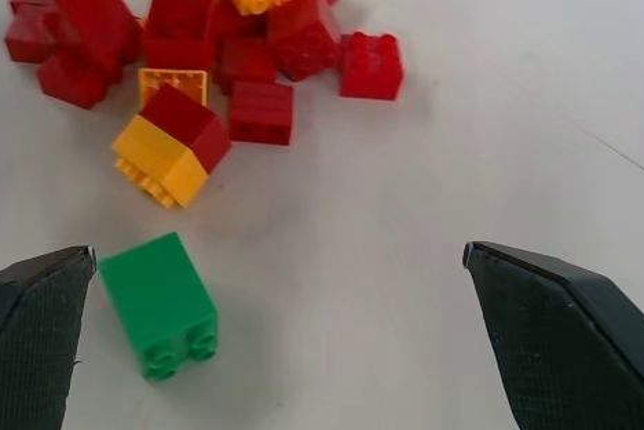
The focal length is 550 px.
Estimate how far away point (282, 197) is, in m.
0.241
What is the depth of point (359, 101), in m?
0.280
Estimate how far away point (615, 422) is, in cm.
6.3
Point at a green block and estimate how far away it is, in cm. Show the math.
Position in the image: (158, 305)
Edge pixels: (137, 246), (189, 362)
Apparent span = √((189 - 137)² + (362 - 246)²) = 127 px
Physical span ≈ 4.4 cm
Depth = focal length · physical span / apparent span = 550 · 4.4 / 127 = 19.1 cm
